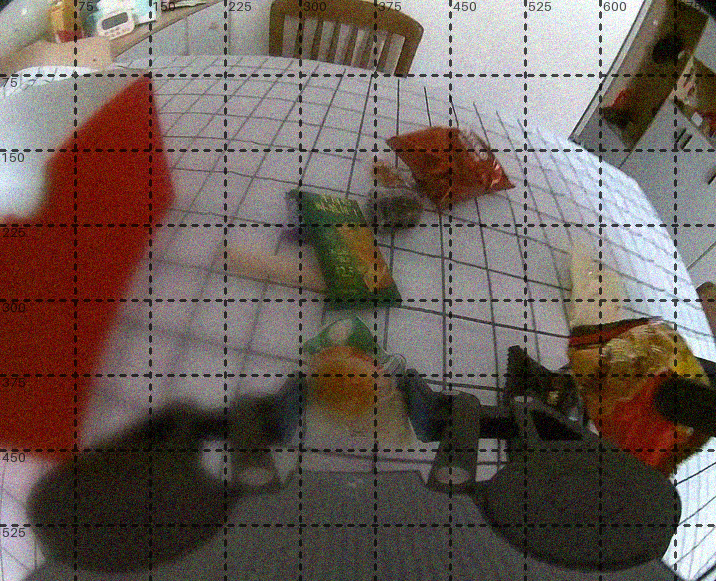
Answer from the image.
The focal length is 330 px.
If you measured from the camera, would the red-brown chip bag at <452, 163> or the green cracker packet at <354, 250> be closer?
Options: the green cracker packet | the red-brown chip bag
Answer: the green cracker packet
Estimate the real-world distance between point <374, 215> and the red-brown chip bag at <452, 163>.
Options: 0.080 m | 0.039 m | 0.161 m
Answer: 0.080 m
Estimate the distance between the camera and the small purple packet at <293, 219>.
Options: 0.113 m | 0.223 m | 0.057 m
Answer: 0.223 m
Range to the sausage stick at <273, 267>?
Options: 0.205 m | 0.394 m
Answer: 0.205 m
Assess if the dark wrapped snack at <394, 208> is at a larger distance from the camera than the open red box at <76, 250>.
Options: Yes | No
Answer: Yes
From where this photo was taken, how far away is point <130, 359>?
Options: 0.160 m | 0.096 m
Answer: 0.160 m
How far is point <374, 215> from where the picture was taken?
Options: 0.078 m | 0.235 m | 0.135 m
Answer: 0.235 m
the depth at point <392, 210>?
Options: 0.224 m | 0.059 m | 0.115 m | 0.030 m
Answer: 0.224 m
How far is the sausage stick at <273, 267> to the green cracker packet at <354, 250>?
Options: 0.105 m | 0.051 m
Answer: 0.051 m
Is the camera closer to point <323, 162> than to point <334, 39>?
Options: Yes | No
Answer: Yes
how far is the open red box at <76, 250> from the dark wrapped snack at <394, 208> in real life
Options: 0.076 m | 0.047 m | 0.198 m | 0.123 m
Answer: 0.198 m
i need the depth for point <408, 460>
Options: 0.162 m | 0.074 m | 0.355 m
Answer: 0.162 m
